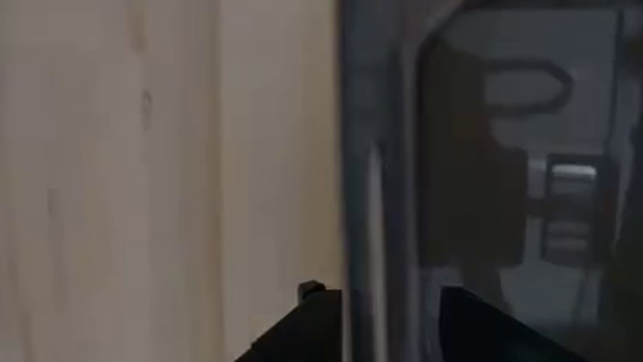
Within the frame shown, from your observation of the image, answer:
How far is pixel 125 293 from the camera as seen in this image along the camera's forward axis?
167mm

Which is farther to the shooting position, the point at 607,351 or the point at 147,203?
the point at 147,203

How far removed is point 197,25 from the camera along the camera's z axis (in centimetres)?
15.1

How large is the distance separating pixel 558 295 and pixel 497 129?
0.05 m

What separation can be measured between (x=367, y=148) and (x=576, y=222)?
0.187ft

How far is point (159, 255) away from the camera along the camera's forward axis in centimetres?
16.4

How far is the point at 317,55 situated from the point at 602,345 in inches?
4.31

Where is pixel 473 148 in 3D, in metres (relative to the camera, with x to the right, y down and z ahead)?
(0.039, -0.008, 0.130)

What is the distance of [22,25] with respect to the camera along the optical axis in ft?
0.54

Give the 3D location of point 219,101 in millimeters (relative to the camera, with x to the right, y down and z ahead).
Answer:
(-29, -23, 153)

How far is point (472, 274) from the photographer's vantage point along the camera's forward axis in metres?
0.13

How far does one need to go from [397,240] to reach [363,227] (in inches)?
0.40

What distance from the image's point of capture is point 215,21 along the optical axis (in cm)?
15.0

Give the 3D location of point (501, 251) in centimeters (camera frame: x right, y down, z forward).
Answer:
(4.8, 1.8, 13.1)

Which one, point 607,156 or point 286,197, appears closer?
point 607,156

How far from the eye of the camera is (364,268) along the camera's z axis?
0.458 feet

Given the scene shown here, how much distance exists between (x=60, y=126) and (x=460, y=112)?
0.400 ft

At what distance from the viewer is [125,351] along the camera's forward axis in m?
0.17

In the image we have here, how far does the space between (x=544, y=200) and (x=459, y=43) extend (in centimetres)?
4.5

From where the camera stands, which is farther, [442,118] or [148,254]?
[148,254]

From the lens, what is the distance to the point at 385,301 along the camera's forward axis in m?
0.14
